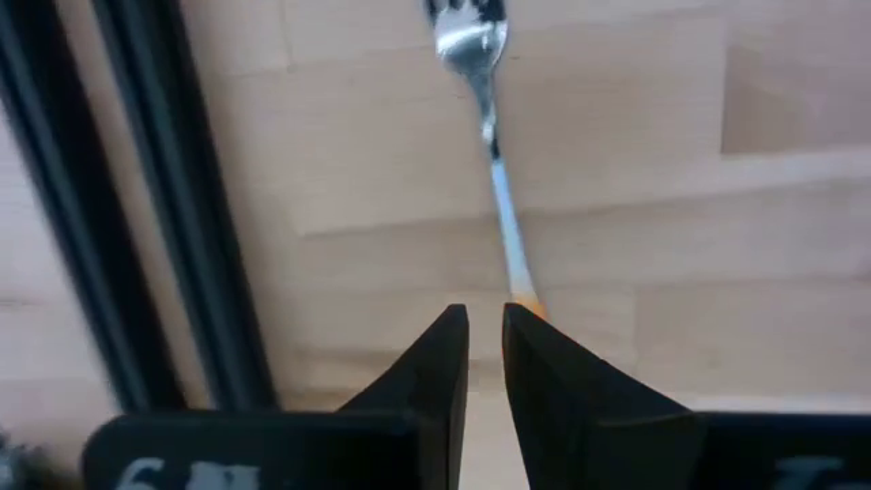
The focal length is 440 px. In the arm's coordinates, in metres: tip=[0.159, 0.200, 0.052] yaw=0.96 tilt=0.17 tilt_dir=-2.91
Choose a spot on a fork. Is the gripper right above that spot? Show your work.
Fork: at (470, 22)
Where the gripper would land: (487, 258)
Gap right in the picture: about -0.007 m
Gap up in the picture: about 0.083 m
Picture right, in the arm's axes = (cos(yaw), sin(yaw)) = (cos(0.96), sin(0.96)) = (0.574, 0.819)
Picture up, in the arm's axes = (-sin(yaw), cos(yaw)) = (-0.819, 0.574)
Move = gap right * picture right + gap up * picture up = -0.007 * (0.574, 0.819) + 0.083 * (-0.819, 0.574) = (-0.072, 0.042) m
Goal = tip + move = (0.159, 0.200) + (-0.072, 0.042) = (0.087, 0.242) m
Length of the move = sqrt((-0.072)^2 + 0.042^2) = 0.083 m
Lined up (within 0.02 m)? 0.083 >= 0.02, so no
